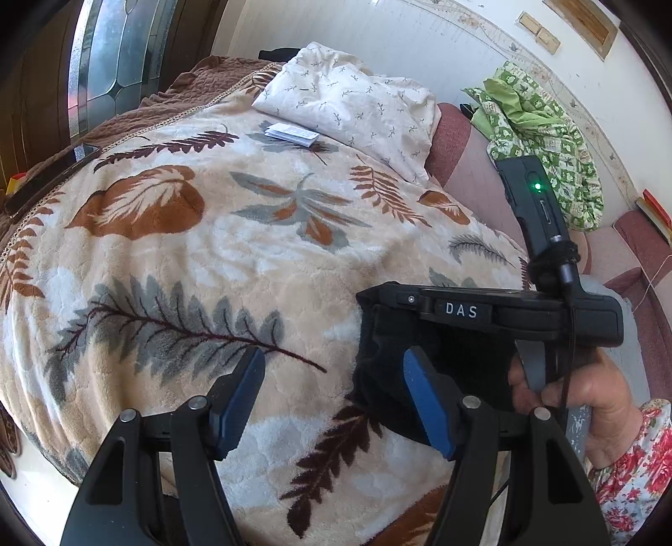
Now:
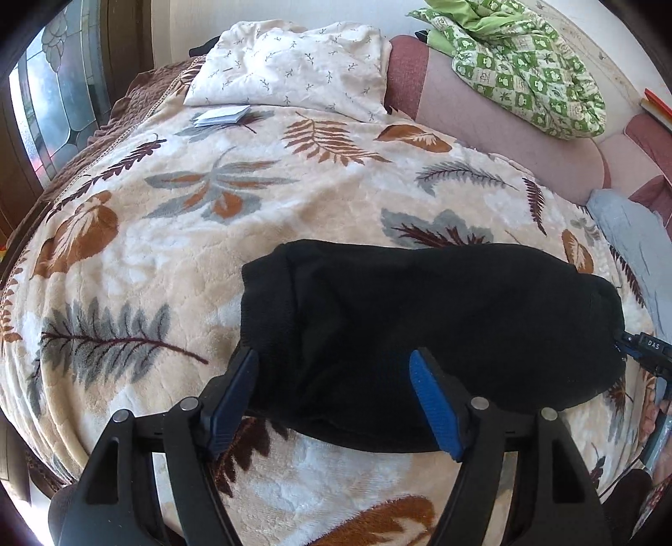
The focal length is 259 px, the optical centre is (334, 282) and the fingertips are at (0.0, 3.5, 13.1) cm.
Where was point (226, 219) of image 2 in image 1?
[327, 246]
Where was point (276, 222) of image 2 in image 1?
[368, 263]
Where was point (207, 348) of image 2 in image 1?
[326, 359]
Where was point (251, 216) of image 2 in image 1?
[350, 251]
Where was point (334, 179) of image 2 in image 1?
[398, 233]
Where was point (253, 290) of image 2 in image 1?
[367, 318]
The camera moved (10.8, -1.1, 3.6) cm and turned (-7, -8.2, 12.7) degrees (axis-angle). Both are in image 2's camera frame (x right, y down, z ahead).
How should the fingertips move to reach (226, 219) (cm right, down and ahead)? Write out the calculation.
Same point in image 1: (327, 246)
Lens distortion: too large to triangulate
Depth ≈ 20.0 cm
Right of the camera ≈ -9.1 cm
Down from the camera ≈ -5.3 cm
From the fingertips = (right, down, depth) − fingertips = (-9.1, -5.3, 20.0) − (0.0, 3.5, 13.1) = (-9.1, -8.8, 6.9) cm
Between the fingers? no
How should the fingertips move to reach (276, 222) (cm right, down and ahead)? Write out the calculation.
Same point in image 1: (368, 263)
Lens distortion: small
With the camera's turn undone = (368, 263) rotated by (7, 8.2, -12.7) degrees = (399, 218)
Parallax in x = 399 − 276 = 123 px
Pixels from centre = 399 − 334 = 65 px
Depth = (focal length × move right − pixels from centre × move ahead) ÷ parallax = (259 × 10.8 − 65 × 3.6) ÷ 123 = (2797.2 − 234) ÷ 123 = 2563.2 ÷ 123 = 20.8 cm
Right of the camera ≈ -4.9 cm
Down from the camera ≈ -5.0 cm
From the fingertips = (right, down, depth) − fingertips = (-4.9, -5.0, 20.8) − (0.0, 3.5, 13.1) = (-4.9, -8.5, 7.7) cm
Between the fingers? no
